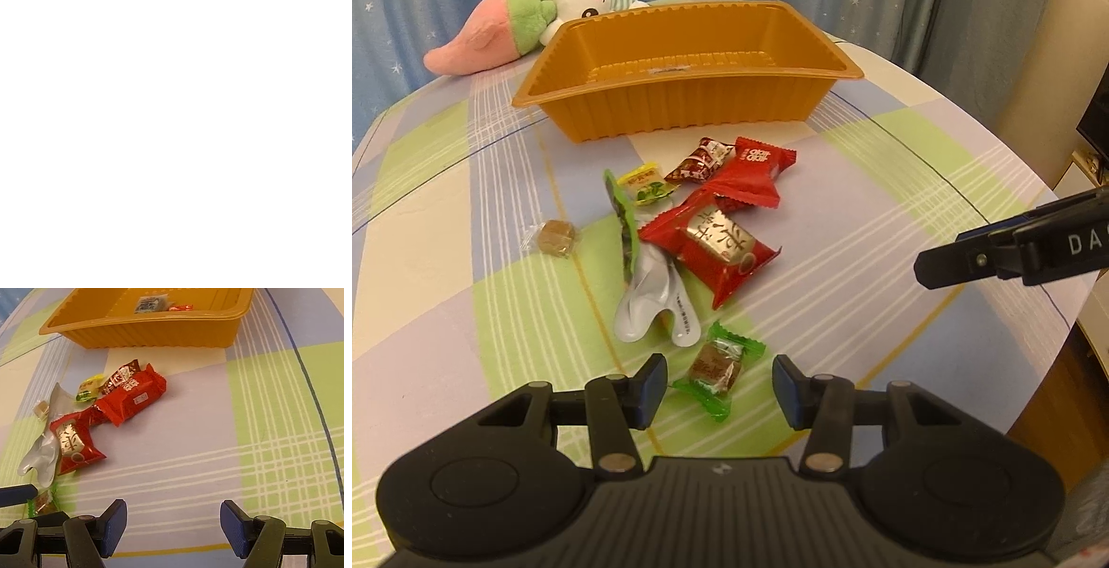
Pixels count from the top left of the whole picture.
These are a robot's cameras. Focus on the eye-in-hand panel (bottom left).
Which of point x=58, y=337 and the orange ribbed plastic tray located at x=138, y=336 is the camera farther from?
Point x=58, y=337.
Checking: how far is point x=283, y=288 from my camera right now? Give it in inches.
12.0 in.
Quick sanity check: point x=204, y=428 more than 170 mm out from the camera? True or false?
True.
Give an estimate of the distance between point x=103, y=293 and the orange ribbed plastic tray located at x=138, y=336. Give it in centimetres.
16.4 cm.
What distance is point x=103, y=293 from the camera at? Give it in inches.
15.3 in.
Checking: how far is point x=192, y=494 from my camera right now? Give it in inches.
7.9 in.
